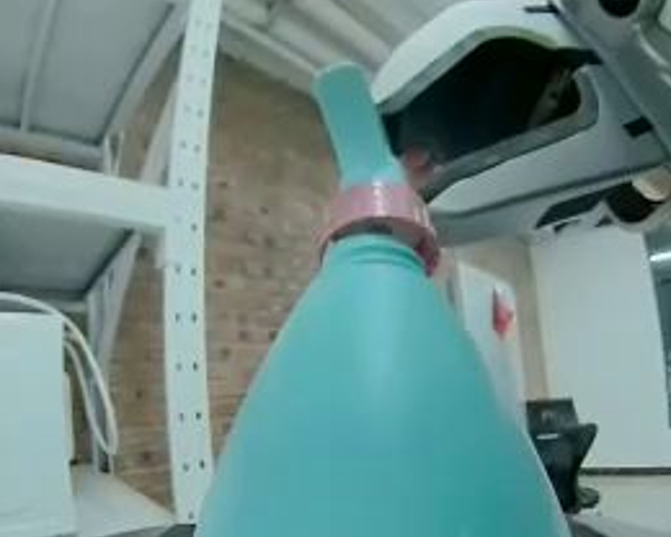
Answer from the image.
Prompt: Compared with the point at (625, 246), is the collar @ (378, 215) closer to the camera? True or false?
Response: True

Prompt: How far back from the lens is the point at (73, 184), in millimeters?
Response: 418

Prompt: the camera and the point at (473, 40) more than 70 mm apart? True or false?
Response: True

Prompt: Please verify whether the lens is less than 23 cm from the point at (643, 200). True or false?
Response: True

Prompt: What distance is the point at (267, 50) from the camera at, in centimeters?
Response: 161.5

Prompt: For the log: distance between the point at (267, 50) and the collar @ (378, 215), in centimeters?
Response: 179.6

